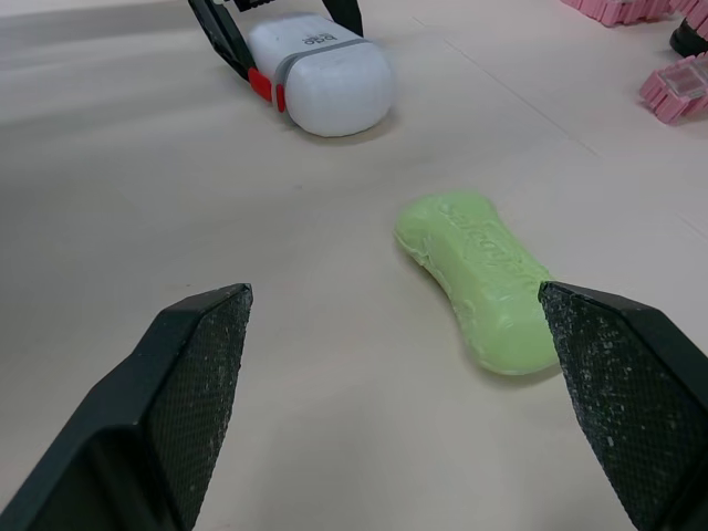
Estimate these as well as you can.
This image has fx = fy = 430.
What's the camera's distance to the soap seen at x=478, y=278, in millimetres?
=> About 156mm.
Estimate how far the soap seen at x=478, y=278 lies from point x=595, y=153 in the physical scene. In millimetres, please.
=> About 158mm.
How do point x=408, y=111 and point x=506, y=268 compare, which is closer to the camera?
=> Point x=506, y=268.
What distance is there between point x=408, y=111 and point x=506, y=268, in millimetres?
=> About 157mm.
How much more distant than point x=509, y=279 is point x=595, y=153, in millimetres?
=> About 102mm.
What depth would a depth sensor at the camera report for point x=685, y=96, in millimetres?
=> About 270mm.
Which of the two, point x=155, y=360 or point x=435, y=331, is further from the camera?
=> Point x=435, y=331.
